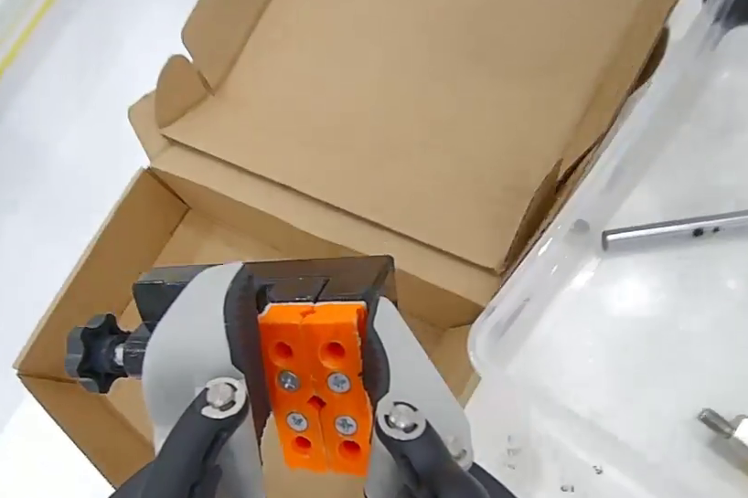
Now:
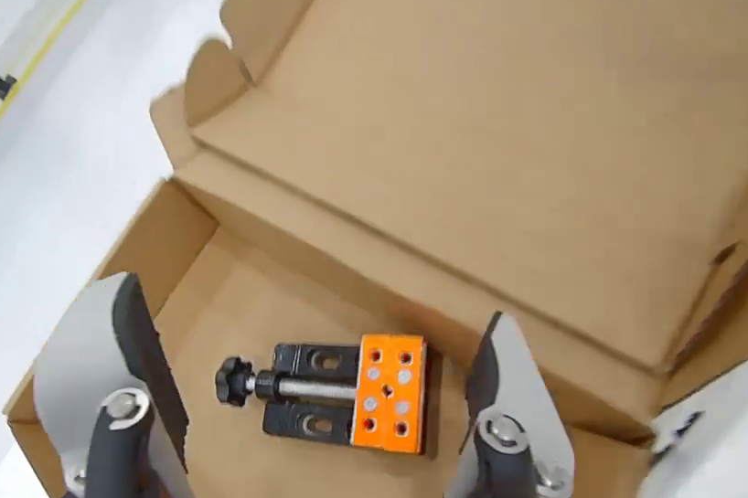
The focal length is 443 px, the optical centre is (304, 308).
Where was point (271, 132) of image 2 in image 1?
[228, 128]
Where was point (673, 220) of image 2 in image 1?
[518, 174]
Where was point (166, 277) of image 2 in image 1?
[145, 256]
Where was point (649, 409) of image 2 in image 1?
[495, 298]
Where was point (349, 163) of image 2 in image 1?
[290, 149]
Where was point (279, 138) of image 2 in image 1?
[234, 133]
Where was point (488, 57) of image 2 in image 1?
[391, 64]
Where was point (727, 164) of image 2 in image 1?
[554, 131]
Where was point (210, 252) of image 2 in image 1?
[182, 232]
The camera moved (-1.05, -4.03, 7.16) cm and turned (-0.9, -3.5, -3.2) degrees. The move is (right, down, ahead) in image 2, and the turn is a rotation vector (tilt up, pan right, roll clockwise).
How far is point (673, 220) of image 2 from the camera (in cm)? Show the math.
Match in image 1: (518, 174)
Lens distortion: too large to triangulate
Depth by eye: about 18.8 cm
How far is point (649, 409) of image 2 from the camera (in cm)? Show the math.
Match in image 1: (495, 298)
Lens distortion: too large to triangulate
Depth by eye: about 15.7 cm
